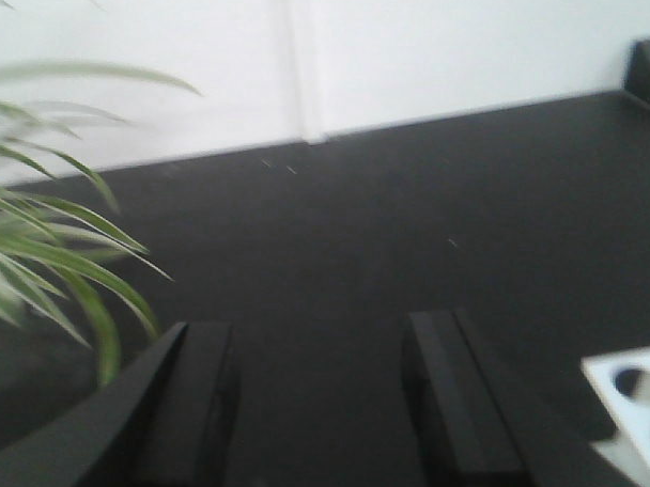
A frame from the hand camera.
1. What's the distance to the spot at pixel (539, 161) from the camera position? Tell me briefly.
Around 62.3 centimeters.
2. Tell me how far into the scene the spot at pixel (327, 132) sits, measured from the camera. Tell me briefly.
72.4 centimeters.
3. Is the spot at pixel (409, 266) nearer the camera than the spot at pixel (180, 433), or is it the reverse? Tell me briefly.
The spot at pixel (180, 433) is closer to the camera.
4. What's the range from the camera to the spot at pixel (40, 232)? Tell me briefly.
The depth is 37.6 centimeters.
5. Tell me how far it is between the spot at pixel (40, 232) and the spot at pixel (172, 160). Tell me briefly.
Straight line: 36.4 centimeters.
